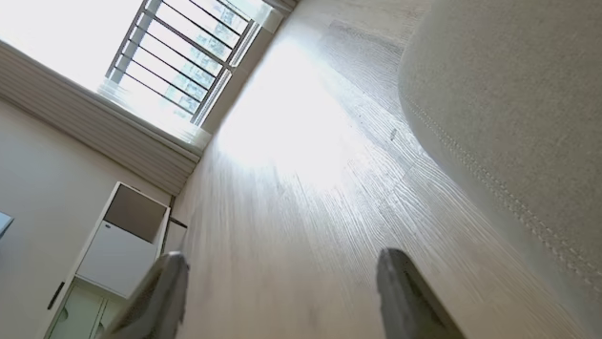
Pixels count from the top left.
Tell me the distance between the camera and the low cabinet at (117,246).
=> 2.1 m
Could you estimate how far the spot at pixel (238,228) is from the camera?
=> 1.9 m
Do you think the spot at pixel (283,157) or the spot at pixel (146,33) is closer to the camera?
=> The spot at pixel (283,157)
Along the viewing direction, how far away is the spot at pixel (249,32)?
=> 3.4 m
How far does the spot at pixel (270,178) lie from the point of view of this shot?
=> 1.9 m
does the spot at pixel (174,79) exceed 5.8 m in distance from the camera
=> No
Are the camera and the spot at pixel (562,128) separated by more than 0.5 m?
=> No
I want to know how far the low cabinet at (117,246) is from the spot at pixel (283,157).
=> 0.9 m
